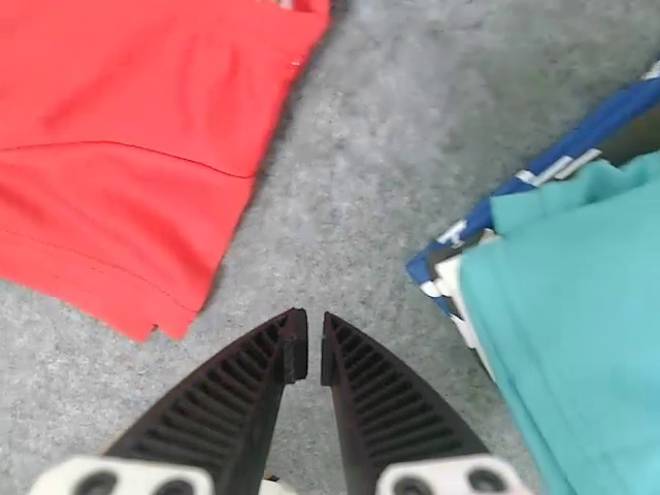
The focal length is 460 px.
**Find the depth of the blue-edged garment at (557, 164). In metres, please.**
Roughly 0.213 metres from the viewpoint.

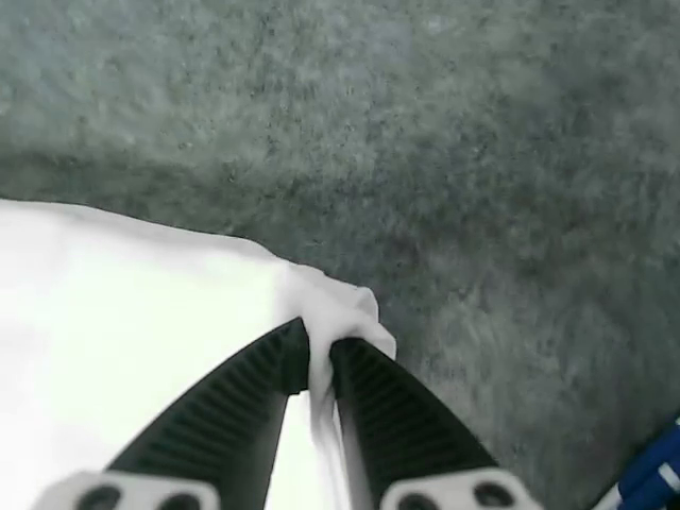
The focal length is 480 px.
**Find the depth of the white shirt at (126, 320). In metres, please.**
Roughly 0.160 metres from the viewpoint.

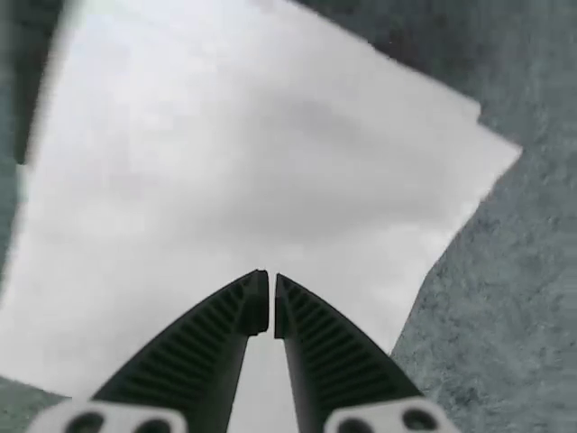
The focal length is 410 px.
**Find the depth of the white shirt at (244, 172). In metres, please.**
Roughly 0.186 metres from the viewpoint.

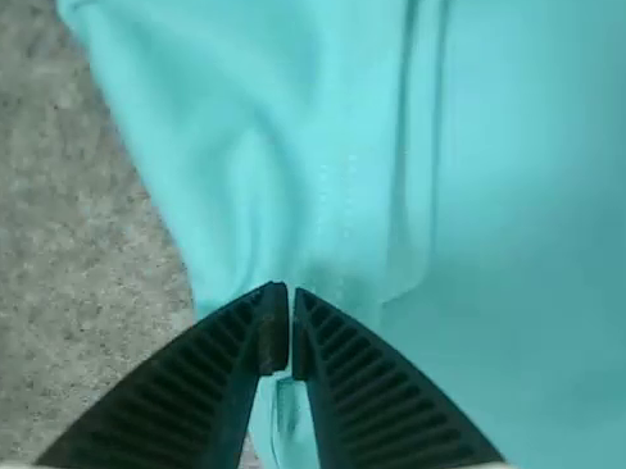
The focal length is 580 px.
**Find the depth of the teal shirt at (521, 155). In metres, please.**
Roughly 0.142 metres from the viewpoint.

